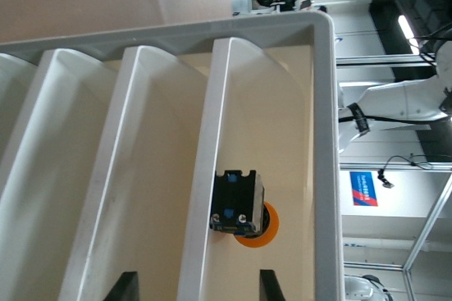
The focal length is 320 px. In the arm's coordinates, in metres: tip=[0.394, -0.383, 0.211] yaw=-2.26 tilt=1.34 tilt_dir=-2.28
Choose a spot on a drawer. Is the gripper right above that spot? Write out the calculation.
Drawer: at (299, 129)
Spot straight below the gripper: (100, 275)
Offset right in the picture ≈ 0.111 m
Offset up in the picture ≈ 0.080 m
Picture right, in the arm's axes = (cos(yaw), sin(yaw)) = (cos(-2.26), sin(-2.26)) = (-0.636, -0.772)
Picture up, in the arm's axes = (-sin(yaw), cos(yaw)) = (0.772, -0.636)
Move = offset right × picture right + offset up × picture up = 0.111 × (-0.636, -0.772) + 0.080 × (0.772, -0.636) = (-0.009, -0.137) m
Goal = tip + move = (0.394, -0.383) + (-0.009, -0.137) = (0.385, -0.520) m
Length of the move = √((-0.009)² + (-0.137)²) = 0.137 m
Lined up (within 0.02 m)? 0.137 ≥ 0.02, so no
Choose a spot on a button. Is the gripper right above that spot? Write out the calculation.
Button: at (244, 209)
Spot straight below the gripper: (100, 275)
Offset right in the picture ≈ 0.027 m
Offset up in the picture ≈ 0.034 m
Picture right, in the arm's axes = (cos(yaw), sin(yaw)) = (cos(-2.26), sin(-2.26)) = (-0.636, -0.772)
Picture up, in the arm's axes = (-sin(yaw), cos(yaw)) = (0.772, -0.636)
Move = offset right × picture right + offset up × picture up = 0.027 × (-0.636, -0.772) + 0.034 × (0.772, -0.636) = (0.009, -0.042) m
Goal = tip + move = (0.394, -0.383) + (0.009, -0.042) = (0.403, -0.425) m
Length of the move = √(0.009² + (-0.042)²) = 0.043 m
Lined up (within 0.02 m)? 0.043 ≥ 0.02, so no
